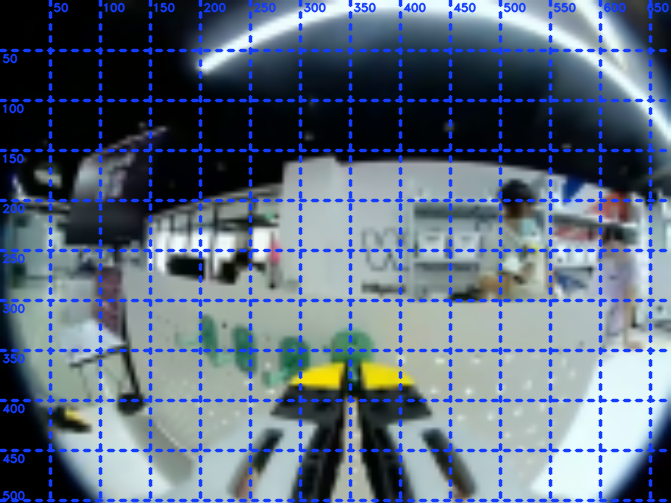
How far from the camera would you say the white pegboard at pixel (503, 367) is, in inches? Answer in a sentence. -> The z-distance from the camera to the white pegboard at pixel (503, 367) is 4.4 inches.
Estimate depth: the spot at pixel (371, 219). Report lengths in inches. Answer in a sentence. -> The spot at pixel (371, 219) sits 104.8 inches from the camera.
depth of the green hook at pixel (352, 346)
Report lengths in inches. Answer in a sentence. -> In camera coordinates, the green hook at pixel (352, 346) has a depth of 4.9 inches.
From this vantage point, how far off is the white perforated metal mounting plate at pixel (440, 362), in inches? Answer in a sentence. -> Looking through the camera, the white perforated metal mounting plate at pixel (440, 362) is about 4.9 inches away.
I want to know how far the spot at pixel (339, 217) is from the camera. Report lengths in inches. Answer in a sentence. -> The spot at pixel (339, 217) lies at roughly 108.7 inches from the camera.
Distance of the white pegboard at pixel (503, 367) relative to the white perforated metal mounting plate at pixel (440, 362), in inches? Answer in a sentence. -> In the real scene, the white perforated metal mounting plate at pixel (440, 362) and the white pegboard at pixel (503, 367) are separated by 1.9 inches, point to point.
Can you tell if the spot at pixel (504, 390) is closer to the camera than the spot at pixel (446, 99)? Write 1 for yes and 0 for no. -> 1
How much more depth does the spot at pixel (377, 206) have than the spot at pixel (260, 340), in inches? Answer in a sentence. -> Taking the spot at pixel (260, 340) as the reference, the spot at pixel (377, 206) is farther away by 98.0 inches.
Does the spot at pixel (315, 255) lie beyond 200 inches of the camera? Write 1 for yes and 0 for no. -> 0
